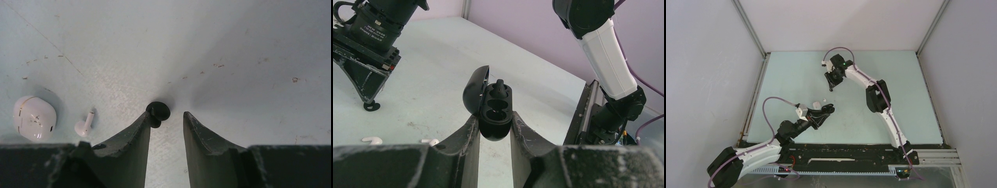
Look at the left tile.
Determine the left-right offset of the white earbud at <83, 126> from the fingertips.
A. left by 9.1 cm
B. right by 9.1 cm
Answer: A
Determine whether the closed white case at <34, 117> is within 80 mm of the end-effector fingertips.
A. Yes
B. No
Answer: B
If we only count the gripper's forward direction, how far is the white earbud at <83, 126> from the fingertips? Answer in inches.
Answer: 0.3 in
